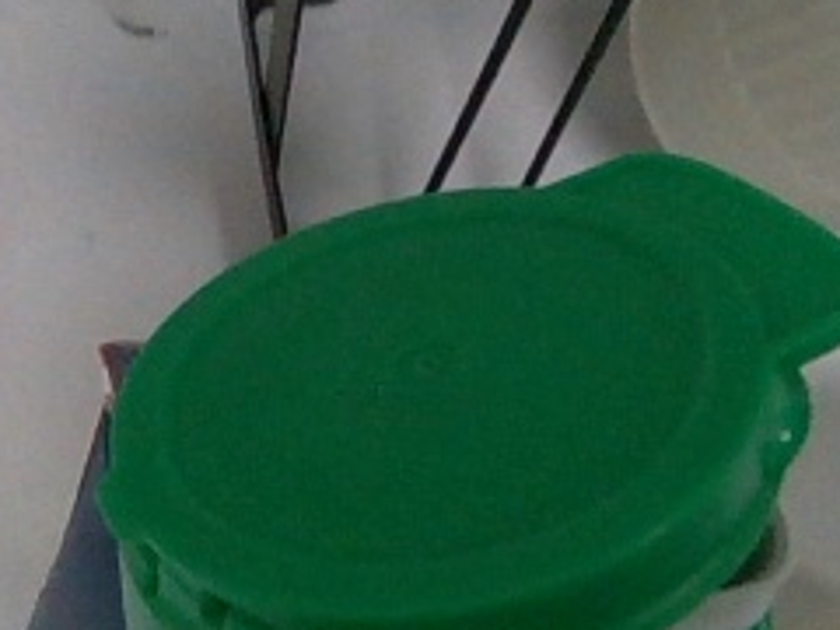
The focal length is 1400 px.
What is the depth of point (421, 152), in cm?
34.9
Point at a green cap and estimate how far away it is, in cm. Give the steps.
Pixel: (467, 421)
Opposite edges: (134, 365), (744, 561)
Size in pixels = √((744 - 134)² + (561 - 365)²) = 641 px
True size ≈ 3.0 cm
Depth = focal length × true size / size in pixels = 1400 × 3.0 / 641 = 6.6 cm
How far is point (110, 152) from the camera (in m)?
0.34
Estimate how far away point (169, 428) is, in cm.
6.7
